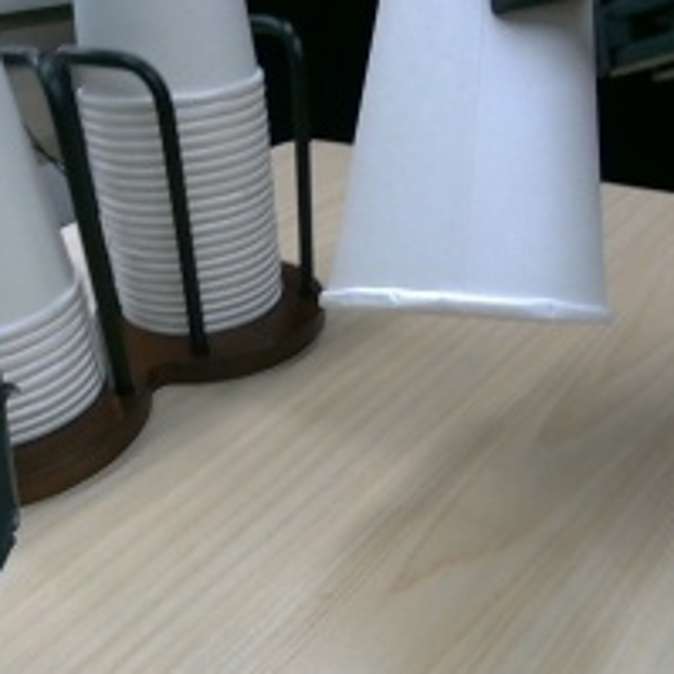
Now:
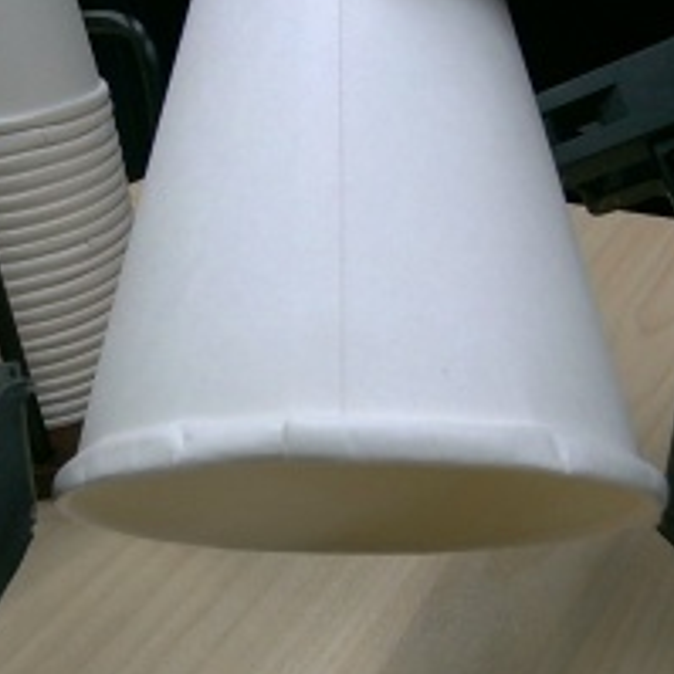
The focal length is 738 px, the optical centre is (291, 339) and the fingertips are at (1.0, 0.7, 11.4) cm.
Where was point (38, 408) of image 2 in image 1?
[201, 316]
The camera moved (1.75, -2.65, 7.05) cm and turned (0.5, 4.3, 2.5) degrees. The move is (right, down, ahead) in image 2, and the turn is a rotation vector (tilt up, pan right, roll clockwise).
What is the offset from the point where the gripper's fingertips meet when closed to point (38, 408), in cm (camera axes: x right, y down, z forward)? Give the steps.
Same point in image 1: (201, 316)
Lens distortion: small
Without the rotation = (201, 316) rotated by (-0.5, -4.3, -2.5) degrees = (143, 327)
Disparity in x = 143 − 38 = 105 px
Pixels from centre = 143 − 291 = -148 px
Depth = (focal length × move right − pixels from centre × move ahead) / disparity = (738 × 1.75 − (-148) × 7.05) / 105 = (1291.5 − (-1043.4)) / 105 = 2334.9 / 105 = 22.2 cm
Right of the camera = (x − centre x) × depth / focal length = (38 − 291) × 22.2 / 738 = -7.6 cm
Down from the camera = (y − centre y) × depth / focal length = (408 − 339) × 22.2 / 738 = 2.1 cm
Offset = (right, down, depth) − fingertips = (-7.6, 2.1, 22.2) − (1.0, 0.7, 11.4) = (-8.6, 1.4, 10.8) cm
If I closed now, would that point be between the fingertips? no
